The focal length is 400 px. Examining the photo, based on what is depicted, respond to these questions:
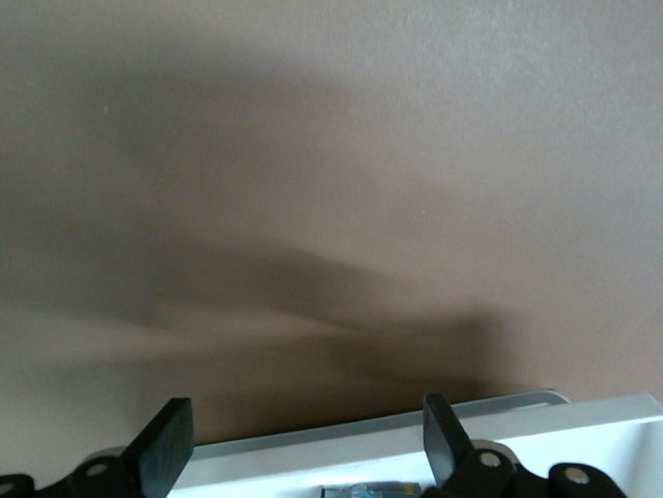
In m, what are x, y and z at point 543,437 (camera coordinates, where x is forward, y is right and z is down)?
(0.171, 0.090, 0.079)

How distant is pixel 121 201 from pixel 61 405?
15.1cm

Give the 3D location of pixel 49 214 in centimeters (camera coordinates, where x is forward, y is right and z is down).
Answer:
(19.3, -13.8, -1.9)

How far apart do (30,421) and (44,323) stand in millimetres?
84

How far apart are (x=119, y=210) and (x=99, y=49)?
0.229ft

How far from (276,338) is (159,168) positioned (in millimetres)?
110

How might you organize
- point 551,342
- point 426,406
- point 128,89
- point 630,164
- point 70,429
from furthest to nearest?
point 70,429 → point 551,342 → point 630,164 → point 128,89 → point 426,406

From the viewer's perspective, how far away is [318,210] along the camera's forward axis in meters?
0.196

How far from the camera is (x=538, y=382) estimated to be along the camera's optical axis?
0.828 feet

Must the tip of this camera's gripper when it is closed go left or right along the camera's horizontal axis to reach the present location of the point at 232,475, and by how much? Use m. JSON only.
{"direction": "left", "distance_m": 0.036}

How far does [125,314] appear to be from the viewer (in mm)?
221

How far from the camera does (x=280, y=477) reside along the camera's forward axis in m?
0.178

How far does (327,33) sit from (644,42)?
0.132 meters

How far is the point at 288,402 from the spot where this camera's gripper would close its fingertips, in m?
0.098

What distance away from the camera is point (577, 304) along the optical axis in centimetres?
22.6

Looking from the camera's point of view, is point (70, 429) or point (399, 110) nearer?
point (399, 110)

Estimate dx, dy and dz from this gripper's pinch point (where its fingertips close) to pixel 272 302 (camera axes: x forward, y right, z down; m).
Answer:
(0.055, -0.023, -0.036)

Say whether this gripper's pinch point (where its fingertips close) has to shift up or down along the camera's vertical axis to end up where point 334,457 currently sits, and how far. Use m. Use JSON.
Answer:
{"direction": "down", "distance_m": 0.031}

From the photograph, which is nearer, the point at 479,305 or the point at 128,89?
the point at 128,89

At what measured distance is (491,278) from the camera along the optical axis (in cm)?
21.6

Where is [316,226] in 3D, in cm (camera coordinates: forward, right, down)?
(20.0, -0.9, -1.3)

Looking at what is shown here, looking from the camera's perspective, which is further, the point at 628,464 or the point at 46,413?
the point at 46,413

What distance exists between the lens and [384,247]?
0.206 meters

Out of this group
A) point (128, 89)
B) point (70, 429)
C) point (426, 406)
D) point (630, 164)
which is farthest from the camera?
point (70, 429)

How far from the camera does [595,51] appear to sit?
0.168 metres

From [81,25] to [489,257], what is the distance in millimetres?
211

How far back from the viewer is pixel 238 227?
0.652 ft
